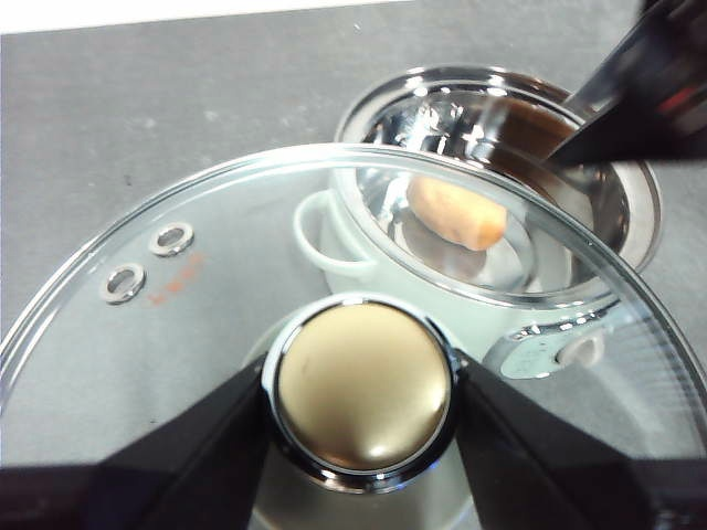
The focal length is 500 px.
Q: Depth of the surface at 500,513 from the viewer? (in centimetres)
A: 9.3 centimetres.
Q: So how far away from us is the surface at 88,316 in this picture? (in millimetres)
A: 412 millimetres.
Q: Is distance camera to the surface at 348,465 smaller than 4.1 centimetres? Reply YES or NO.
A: NO.
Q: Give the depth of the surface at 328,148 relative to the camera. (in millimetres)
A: 191 millimetres.
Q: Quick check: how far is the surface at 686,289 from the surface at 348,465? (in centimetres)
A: 50.0 centimetres.
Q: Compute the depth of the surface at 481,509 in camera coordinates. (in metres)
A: 0.104 metres.
